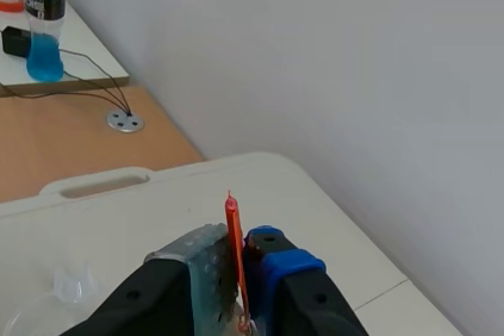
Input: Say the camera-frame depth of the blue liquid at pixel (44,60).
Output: 945 millimetres.
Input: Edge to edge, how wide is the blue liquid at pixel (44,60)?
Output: 62 millimetres.
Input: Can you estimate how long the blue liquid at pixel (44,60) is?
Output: 90 millimetres.
